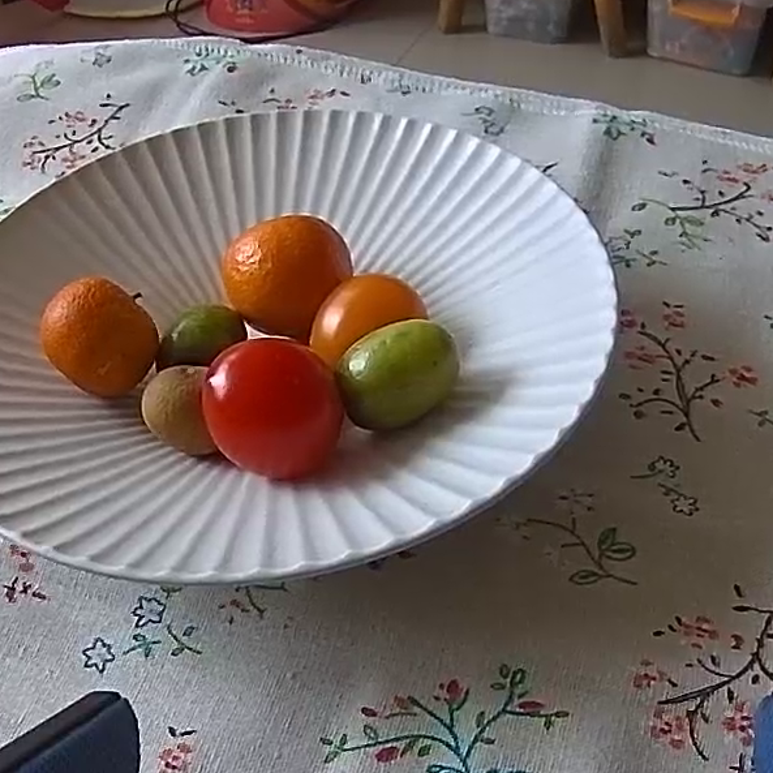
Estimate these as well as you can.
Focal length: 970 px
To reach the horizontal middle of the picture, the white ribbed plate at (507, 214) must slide left.
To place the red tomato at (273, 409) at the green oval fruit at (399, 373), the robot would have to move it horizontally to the right in the image.
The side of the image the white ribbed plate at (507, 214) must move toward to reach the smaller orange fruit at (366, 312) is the left.
